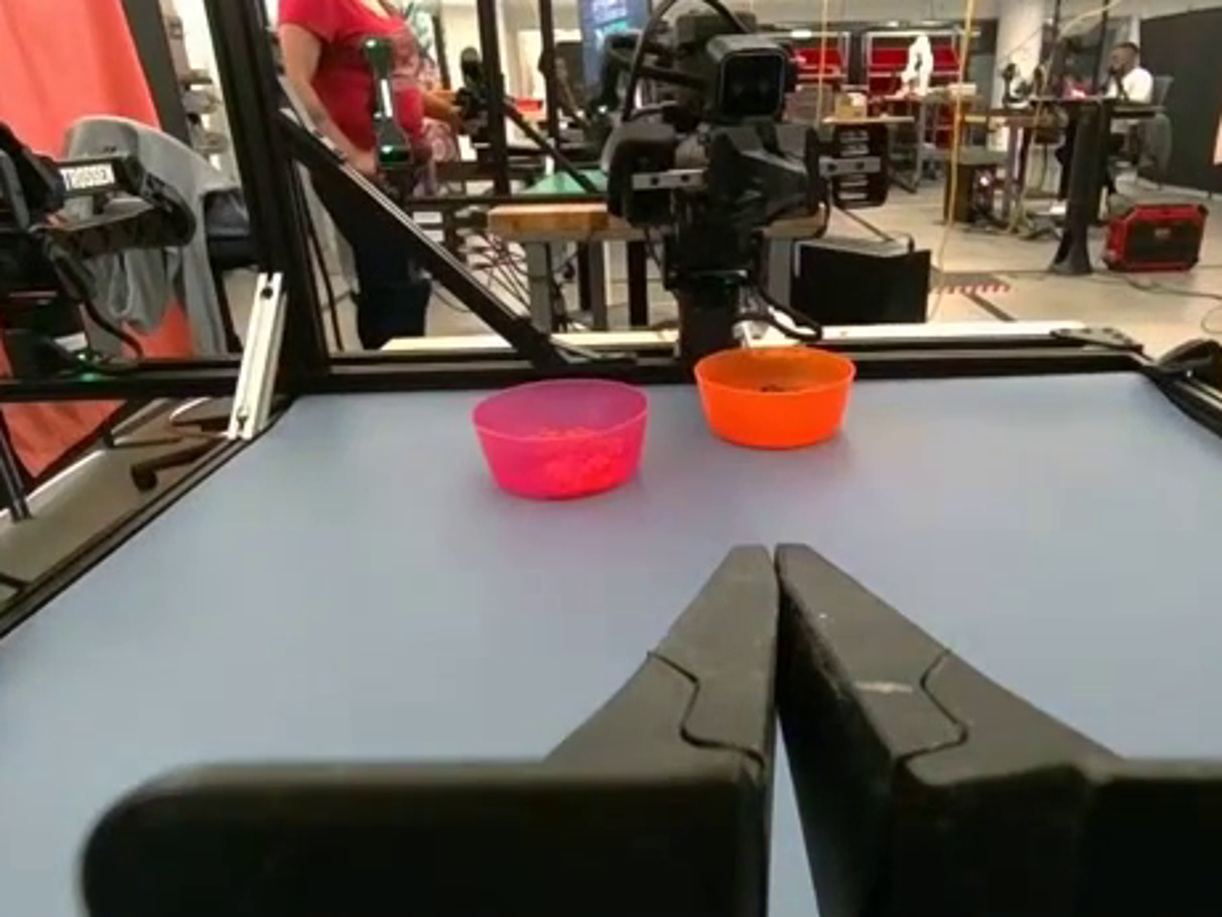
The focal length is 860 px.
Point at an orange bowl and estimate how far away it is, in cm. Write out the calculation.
Position in the image: (770, 398)
Edge pixels: (703, 397), (846, 397)
Span in pixels = 846 − 703 = 143 px
True span ≈ 10.1 cm
Distance = focal length × true span ÷ span in pixels = 860 × 10.1 ÷ 143 = 60.7 cm
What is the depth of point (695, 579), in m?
0.44
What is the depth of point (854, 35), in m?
4.86
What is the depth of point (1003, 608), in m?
0.41
